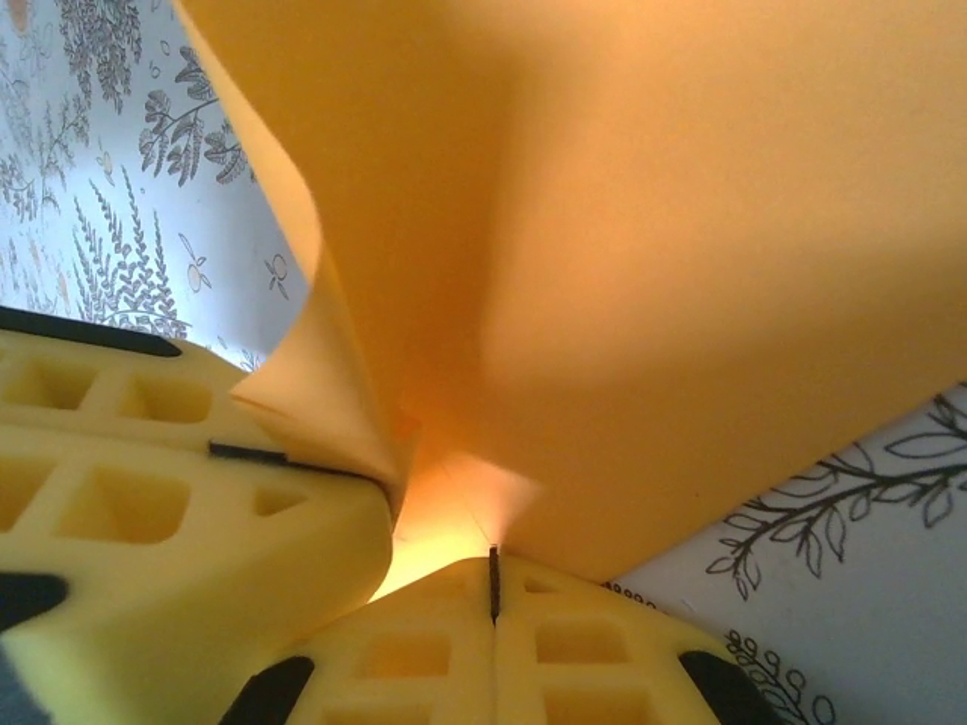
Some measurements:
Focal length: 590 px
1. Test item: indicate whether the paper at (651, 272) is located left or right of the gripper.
Right.
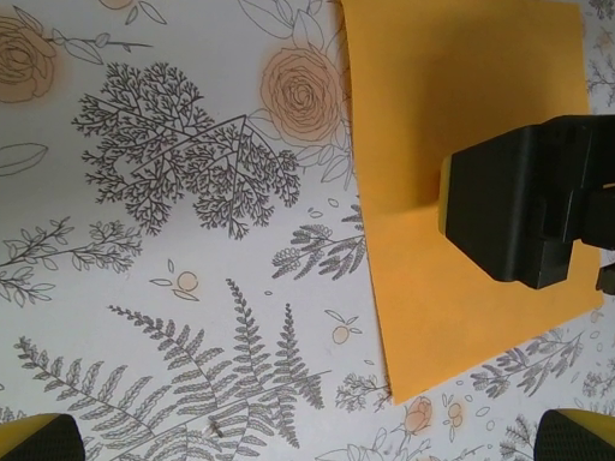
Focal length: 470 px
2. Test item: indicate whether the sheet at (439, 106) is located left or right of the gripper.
Right.
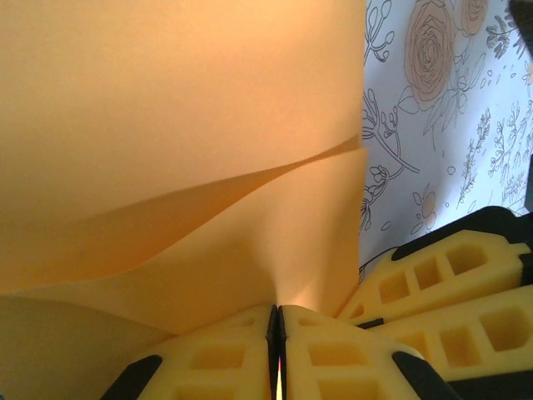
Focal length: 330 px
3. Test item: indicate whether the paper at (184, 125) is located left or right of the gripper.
Left.
